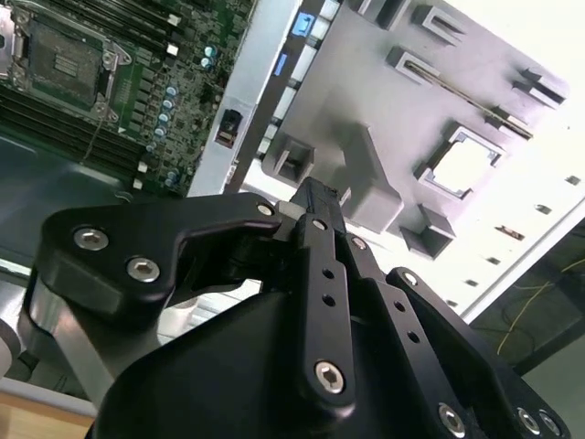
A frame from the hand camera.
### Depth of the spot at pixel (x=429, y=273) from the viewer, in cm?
The spot at pixel (x=429, y=273) sits about 44.6 centimetres away.

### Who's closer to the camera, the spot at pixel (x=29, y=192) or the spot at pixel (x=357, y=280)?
The spot at pixel (x=357, y=280) is closer to the camera.

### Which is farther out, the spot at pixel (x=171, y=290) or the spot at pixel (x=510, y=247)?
The spot at pixel (x=510, y=247) is farther.

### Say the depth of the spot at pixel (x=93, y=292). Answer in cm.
6.6 centimetres or so.

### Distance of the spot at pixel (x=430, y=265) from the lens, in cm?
Somewhere near 44.0 centimetres.

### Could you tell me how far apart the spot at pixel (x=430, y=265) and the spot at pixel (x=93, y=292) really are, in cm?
Roughly 43.0 centimetres.

